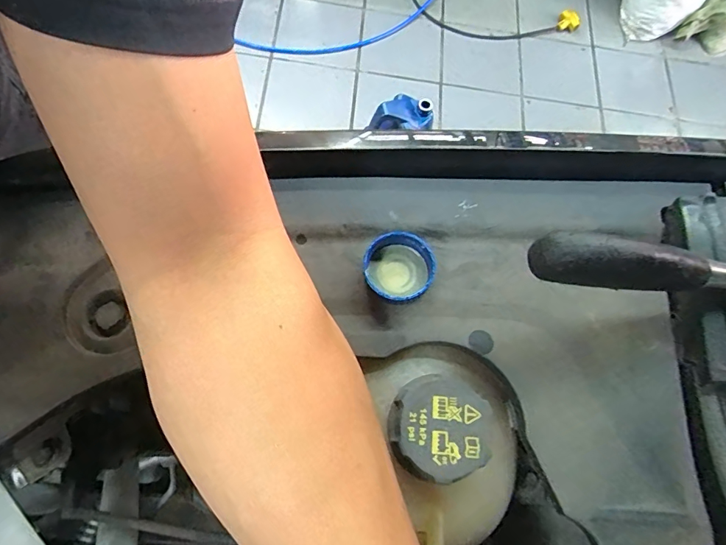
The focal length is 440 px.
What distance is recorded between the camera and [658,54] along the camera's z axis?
1.800 meters

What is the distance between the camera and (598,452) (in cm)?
26.2

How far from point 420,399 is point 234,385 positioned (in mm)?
110

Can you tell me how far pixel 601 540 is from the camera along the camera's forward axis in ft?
0.819

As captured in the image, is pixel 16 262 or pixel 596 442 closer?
pixel 596 442

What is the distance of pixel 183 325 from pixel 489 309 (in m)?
0.183

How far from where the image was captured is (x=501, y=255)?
29.6cm

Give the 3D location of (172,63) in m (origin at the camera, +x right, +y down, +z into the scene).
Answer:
(-0.070, -0.076, 0.163)

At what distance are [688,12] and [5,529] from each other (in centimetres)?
241.4

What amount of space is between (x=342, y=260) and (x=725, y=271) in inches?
8.83

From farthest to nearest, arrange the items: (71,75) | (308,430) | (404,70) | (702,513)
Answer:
1. (404,70)
2. (702,513)
3. (308,430)
4. (71,75)

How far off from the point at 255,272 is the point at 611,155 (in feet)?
0.821

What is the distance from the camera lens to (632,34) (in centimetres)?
183.2

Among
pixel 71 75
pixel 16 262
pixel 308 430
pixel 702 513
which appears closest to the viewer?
pixel 71 75

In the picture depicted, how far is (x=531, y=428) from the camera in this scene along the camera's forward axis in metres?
0.266

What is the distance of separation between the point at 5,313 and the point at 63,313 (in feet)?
0.122

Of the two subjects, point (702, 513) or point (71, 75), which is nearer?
point (71, 75)

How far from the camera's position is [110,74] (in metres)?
0.158

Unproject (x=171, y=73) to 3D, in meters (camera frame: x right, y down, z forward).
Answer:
(-0.070, -0.073, 0.164)

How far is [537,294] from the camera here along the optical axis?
0.939 ft

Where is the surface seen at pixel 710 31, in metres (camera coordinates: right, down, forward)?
(1.405, -0.974, 1.796)

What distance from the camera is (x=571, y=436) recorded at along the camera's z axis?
0.868 feet

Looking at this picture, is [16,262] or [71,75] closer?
[71,75]
